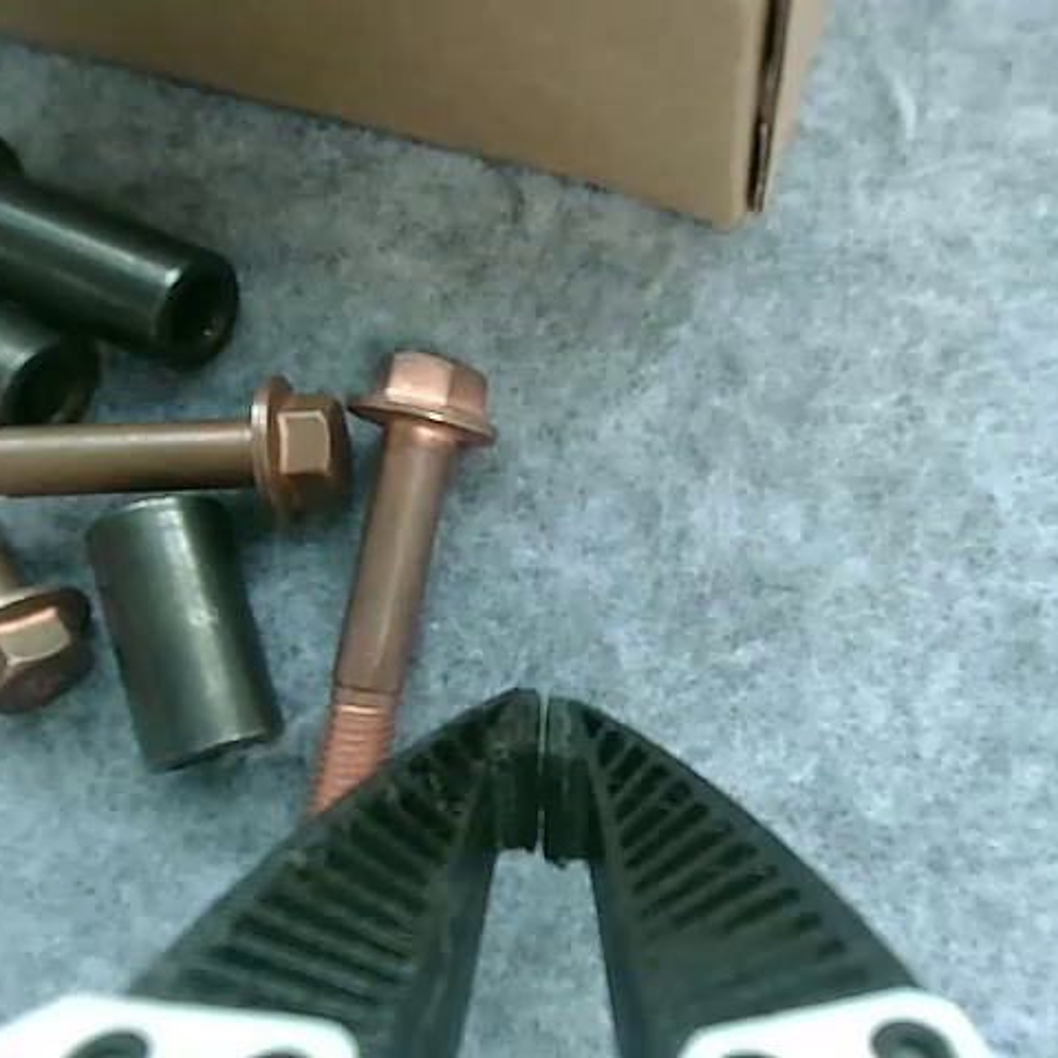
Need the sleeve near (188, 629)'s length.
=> About 35 mm.
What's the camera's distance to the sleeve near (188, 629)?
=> About 129 mm.
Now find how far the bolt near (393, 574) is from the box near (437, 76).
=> About 66 mm.
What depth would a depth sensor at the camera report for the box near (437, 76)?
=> About 133 mm.
